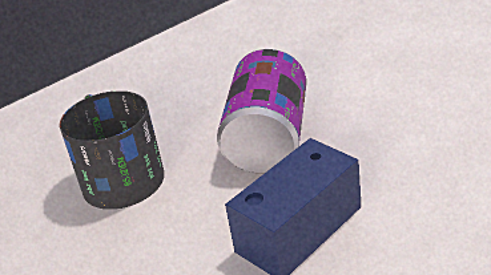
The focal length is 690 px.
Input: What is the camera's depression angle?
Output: 36°
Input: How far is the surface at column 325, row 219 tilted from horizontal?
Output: 90°
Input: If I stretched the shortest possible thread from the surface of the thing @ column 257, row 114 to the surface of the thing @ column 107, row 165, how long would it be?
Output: 5.6 centimetres
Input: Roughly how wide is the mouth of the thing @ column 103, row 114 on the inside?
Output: 7.4 centimetres
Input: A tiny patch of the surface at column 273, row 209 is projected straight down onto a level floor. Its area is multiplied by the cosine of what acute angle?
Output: 0°
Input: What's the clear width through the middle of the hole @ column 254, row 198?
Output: 1.4 centimetres
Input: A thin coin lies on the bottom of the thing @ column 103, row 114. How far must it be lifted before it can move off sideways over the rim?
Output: 7.0 centimetres
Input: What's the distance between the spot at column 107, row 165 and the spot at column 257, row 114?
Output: 13.4 centimetres
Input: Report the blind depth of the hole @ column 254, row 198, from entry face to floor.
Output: 0.4 centimetres
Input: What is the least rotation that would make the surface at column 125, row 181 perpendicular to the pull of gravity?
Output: 90°
